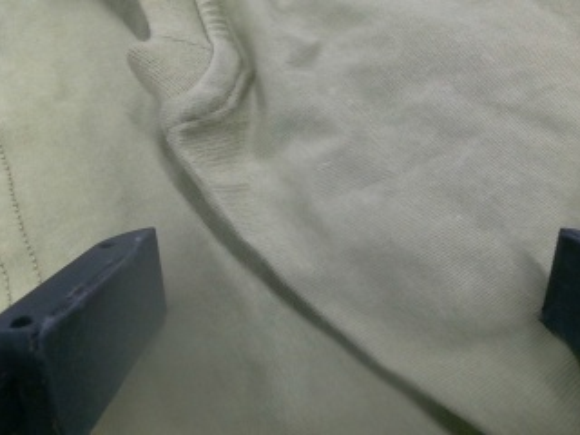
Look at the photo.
In the real scene, the shirt at pixel 405,209 and the surface at 162,314 are separated by 68 millimetres, point to point.
The estimated depth of the surface at 443,173 from the camera is 112 millimetres.
From where the picture was taken, the shirt at pixel 405,209 is about 107 millimetres away.
From the camera, the surface at 222,129 is more distant than the surface at 162,314 by 25 millimetres.
The actual distance between the surface at 439,62 and the surface at 448,216 is close to 61 millimetres.
Given the surface at 439,62 and the surface at 446,272, the farther one from the lens is the surface at 439,62.
The camera is separated from the surface at 448,216 by 105 millimetres.
